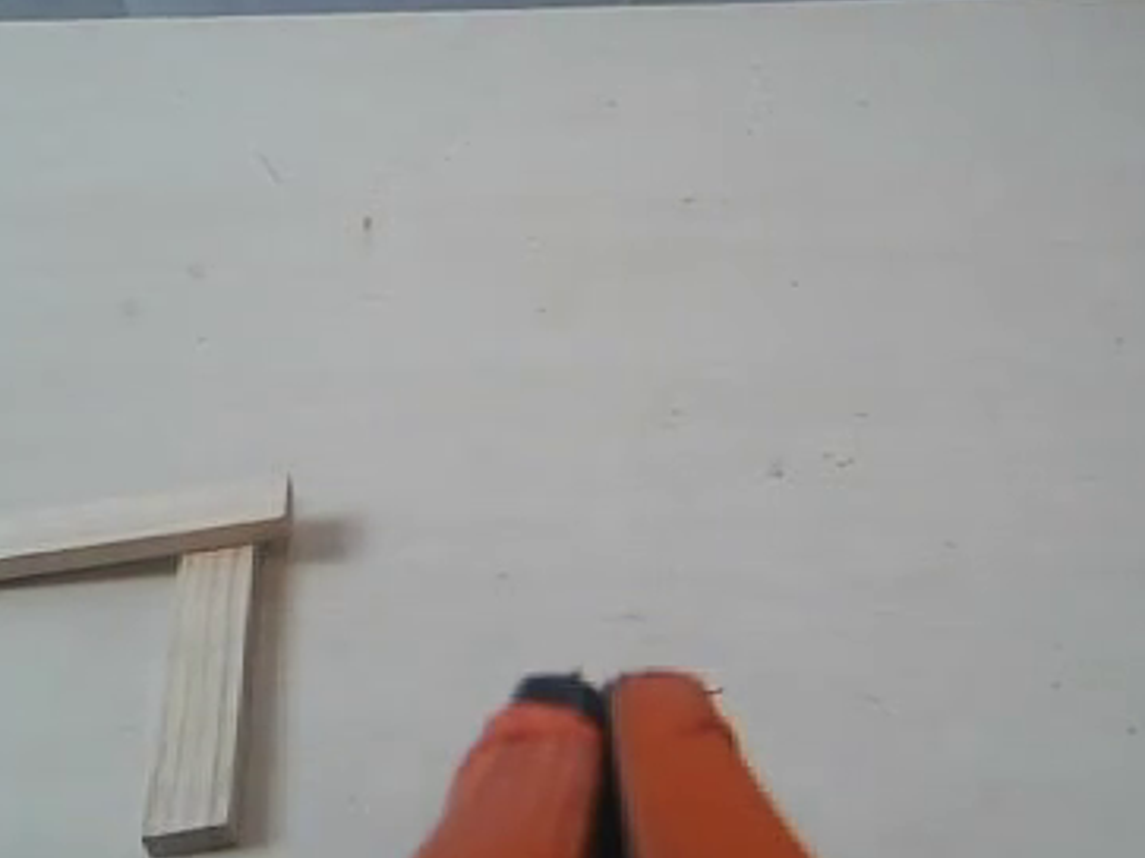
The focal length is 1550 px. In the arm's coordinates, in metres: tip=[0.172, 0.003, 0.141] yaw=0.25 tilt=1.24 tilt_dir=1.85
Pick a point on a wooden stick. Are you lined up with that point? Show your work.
Wooden stick: pixel (121, 531)
Spot straight below the gripper: below the image
Offset right in the image ≈ -0.130 m
Offset up in the image ≈ 0.202 m
Image right, in the arm's axes = (cos(yaw), sin(yaw)) = (cos(0.25), sin(0.25)) = (0.969, 0.247)
Image up, in the arm's axes = (-sin(yaw), cos(yaw)) = (-0.247, 0.969)
Move = offset right · image right + offset up · image up = -0.130 · (0.969, 0.247) + 0.202 · (-0.247, 0.969) = (-0.176, 0.164) m
Target = tip + move = (0.172, 0.003) + (-0.176, 0.164) = (-0.004, 0.167) m
Length of the move = √((-0.176)² + 0.164²) = 0.241 m
Lined up (within 0.02 m)? 0.241 ≥ 0.02, so no
